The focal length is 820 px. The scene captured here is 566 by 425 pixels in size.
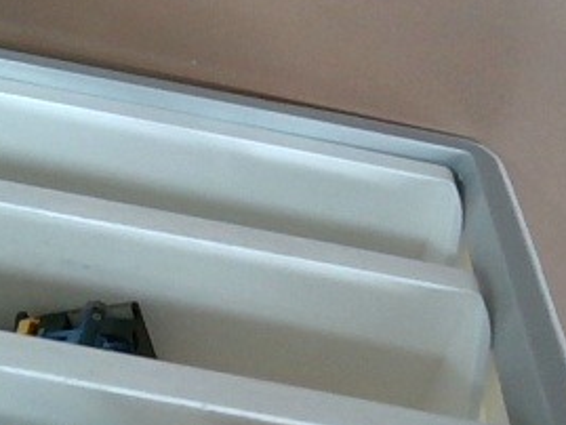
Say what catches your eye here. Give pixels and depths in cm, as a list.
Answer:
- drawer (508, 348): 24.3 cm

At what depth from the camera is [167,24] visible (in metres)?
0.311

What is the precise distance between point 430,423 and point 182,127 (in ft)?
0.498

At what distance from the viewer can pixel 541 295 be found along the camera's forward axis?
0.830ft

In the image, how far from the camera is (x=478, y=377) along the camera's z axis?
0.252m

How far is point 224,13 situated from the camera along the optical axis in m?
0.307

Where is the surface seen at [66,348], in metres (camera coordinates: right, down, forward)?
(-0.055, 0.034, 0.203)

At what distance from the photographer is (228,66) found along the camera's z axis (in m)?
0.319

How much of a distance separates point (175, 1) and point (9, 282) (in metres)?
0.120

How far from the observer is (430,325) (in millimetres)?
263

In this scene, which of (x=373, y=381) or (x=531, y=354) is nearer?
(x=531, y=354)

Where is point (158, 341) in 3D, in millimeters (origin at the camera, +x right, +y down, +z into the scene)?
(-43, 45, 279)

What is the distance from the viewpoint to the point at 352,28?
306 millimetres

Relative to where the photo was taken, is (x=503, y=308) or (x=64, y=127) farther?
(x=64, y=127)

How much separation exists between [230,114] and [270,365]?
9.8 cm

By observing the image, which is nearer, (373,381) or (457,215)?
(373,381)

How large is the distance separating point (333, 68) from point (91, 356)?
16.0 centimetres

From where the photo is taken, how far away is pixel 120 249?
0.842ft
